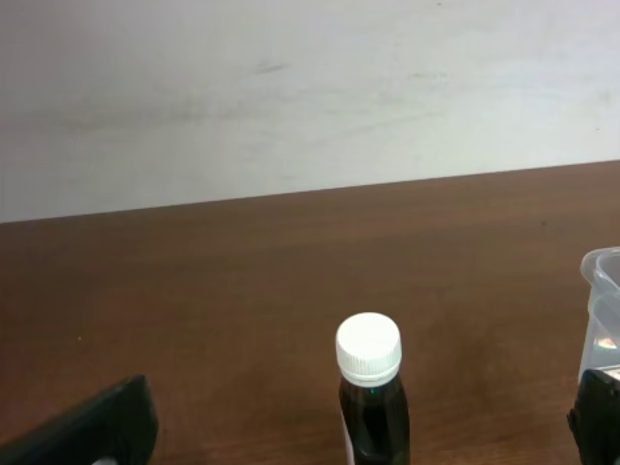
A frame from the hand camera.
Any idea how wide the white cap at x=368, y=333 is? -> That'd be about 2.9 centimeters.
